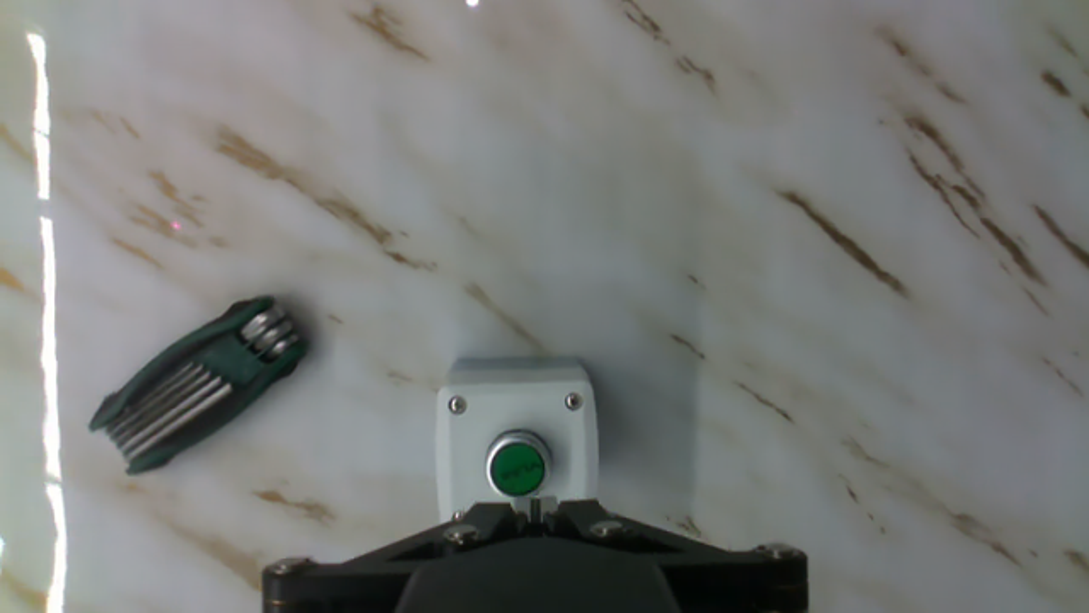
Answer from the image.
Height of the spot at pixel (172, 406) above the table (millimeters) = 19
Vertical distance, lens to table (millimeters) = 399
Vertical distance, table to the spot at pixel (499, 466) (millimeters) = 80
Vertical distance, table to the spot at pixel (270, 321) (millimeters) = 17
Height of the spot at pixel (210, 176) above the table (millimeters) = 0
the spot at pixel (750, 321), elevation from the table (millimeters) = 0
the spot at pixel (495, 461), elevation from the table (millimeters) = 80
